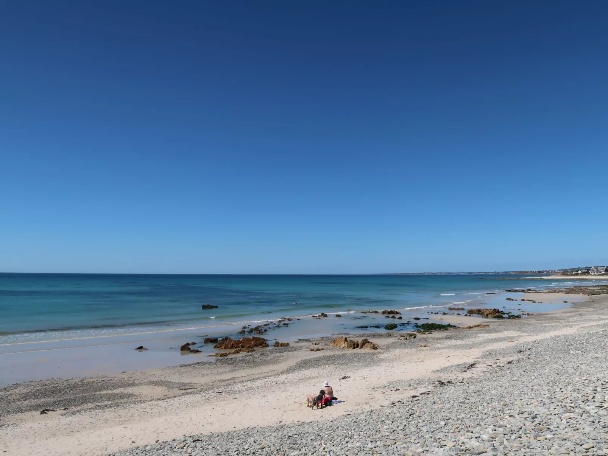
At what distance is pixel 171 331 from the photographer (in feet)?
108

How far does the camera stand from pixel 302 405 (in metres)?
13.2

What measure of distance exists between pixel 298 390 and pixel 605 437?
10890mm

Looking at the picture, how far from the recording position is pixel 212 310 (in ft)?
163

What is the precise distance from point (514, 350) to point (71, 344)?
104 feet

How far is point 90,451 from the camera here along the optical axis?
1035 centimetres

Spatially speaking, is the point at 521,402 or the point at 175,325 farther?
the point at 175,325

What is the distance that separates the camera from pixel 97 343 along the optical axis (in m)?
27.3

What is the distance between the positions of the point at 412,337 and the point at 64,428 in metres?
24.1

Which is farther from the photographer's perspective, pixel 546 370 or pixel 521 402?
pixel 546 370

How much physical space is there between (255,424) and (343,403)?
346 centimetres

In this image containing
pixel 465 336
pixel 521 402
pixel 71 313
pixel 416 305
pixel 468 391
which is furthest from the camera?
pixel 416 305

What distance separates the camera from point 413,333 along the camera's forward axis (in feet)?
97.2

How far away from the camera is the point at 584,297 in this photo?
63906 mm

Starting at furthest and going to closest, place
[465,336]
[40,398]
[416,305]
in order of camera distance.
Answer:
1. [416,305]
2. [465,336]
3. [40,398]

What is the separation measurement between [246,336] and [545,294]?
240 ft

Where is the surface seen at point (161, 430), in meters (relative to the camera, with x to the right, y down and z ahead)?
(-4.86, 6.89, 11.49)

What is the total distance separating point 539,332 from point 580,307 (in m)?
29.0

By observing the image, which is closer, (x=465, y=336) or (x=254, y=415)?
(x=254, y=415)

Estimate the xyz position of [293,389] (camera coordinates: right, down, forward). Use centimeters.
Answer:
(-46, 736, 1540)

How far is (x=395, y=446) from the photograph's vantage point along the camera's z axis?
8219 millimetres

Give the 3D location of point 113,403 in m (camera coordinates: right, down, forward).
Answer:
(-8.35, 7.66, 14.77)

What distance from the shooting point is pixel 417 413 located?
10.4 m
